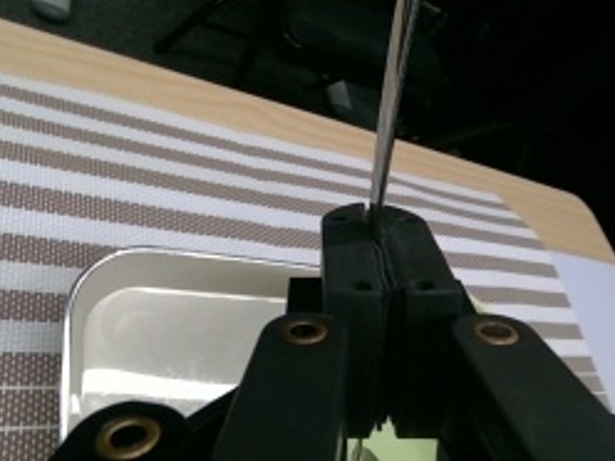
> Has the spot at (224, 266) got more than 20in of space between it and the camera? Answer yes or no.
no
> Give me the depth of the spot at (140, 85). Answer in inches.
11.4in
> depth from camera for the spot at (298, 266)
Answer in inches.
9.3in
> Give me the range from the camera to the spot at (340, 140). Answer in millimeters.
364mm
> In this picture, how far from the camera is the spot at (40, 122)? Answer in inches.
9.3in
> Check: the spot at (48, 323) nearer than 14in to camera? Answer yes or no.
yes
